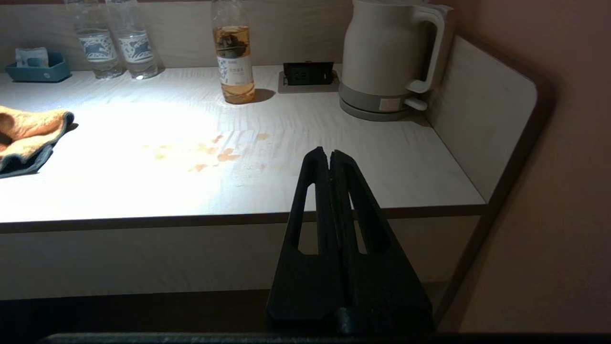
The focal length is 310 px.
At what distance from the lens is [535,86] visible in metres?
0.299

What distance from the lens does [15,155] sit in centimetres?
44.9

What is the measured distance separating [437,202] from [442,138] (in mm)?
142

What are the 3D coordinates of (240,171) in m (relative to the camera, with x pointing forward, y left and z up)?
(0.437, 0.092, 0.001)

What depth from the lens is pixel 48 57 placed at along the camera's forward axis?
709mm

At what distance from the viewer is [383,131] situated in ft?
1.694

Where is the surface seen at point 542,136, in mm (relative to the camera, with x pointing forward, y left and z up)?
(322, -250, 38)

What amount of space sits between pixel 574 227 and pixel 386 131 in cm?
28.3

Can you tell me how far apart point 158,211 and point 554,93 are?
0.452 metres

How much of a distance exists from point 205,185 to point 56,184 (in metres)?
0.209

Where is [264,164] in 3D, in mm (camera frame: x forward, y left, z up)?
(451, 61, 12)

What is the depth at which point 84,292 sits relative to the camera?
1.493ft

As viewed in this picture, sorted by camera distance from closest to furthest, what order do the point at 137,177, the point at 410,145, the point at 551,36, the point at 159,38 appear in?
the point at 551,36 < the point at 137,177 < the point at 410,145 < the point at 159,38

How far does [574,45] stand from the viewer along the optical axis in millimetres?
277

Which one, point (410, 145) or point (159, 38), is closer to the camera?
point (410, 145)

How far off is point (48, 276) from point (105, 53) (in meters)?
0.503

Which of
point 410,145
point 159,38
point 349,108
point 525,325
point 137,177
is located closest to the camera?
point 525,325

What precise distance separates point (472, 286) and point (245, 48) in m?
0.546

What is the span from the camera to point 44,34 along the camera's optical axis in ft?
2.336

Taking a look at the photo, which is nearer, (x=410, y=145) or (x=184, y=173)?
(x=184, y=173)

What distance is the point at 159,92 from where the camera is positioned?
2.154ft

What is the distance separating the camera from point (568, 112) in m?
0.289

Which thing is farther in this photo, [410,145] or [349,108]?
[349,108]
